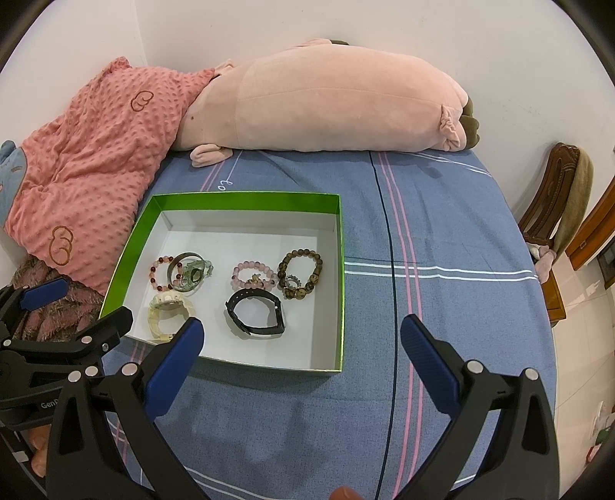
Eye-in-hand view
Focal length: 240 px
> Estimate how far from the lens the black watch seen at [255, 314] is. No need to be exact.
28 cm from the camera.
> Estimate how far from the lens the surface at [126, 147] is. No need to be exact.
33 cm from the camera.
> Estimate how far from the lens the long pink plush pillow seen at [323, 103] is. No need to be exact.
36 cm from the camera.
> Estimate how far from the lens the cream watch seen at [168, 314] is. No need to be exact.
27 cm from the camera.
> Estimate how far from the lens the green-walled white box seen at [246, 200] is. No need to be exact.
31 cm from the camera.
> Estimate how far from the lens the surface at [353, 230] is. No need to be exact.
35 cm from the camera.
